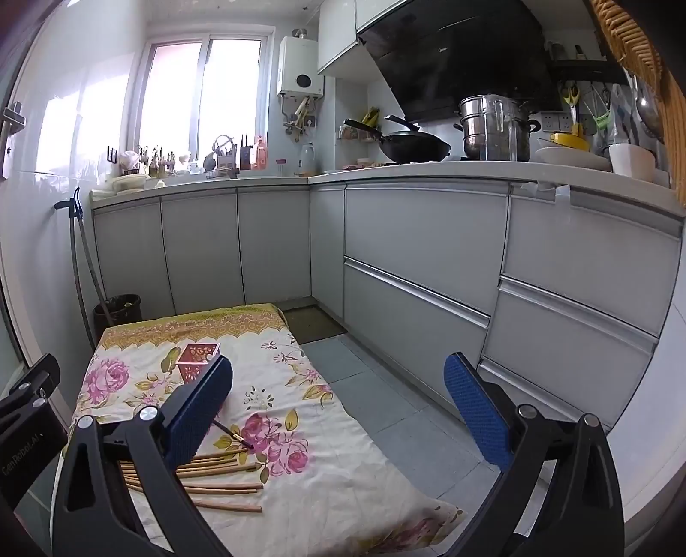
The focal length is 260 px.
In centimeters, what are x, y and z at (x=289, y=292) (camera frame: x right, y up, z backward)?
(-28.3, -5.2, -151.2)

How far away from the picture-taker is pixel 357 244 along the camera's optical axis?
105.6cm

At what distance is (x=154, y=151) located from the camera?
1.323 meters

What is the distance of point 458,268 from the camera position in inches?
25.37

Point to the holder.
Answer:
(197,362)

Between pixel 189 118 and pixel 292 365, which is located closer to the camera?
pixel 292 365

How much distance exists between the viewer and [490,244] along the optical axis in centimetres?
54.4

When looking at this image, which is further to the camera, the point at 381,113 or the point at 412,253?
the point at 381,113

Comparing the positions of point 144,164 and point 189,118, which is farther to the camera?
point 189,118

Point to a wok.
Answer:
[413, 148]

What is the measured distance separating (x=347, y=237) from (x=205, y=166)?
1.225 meters

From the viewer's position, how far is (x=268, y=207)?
1.304m

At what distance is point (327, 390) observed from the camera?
493mm

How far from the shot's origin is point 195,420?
7.4 centimetres

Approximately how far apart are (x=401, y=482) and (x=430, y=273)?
0.575m

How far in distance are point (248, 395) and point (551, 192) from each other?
72.2cm

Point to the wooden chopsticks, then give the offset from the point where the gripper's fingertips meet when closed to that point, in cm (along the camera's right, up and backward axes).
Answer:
(223, 471), offset (-17.0, -24.0, -15.9)

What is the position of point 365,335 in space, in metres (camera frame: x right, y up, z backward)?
(0.115, -0.222, -1.118)

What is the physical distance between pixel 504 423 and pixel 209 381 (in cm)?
10.5

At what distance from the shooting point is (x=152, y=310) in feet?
3.720
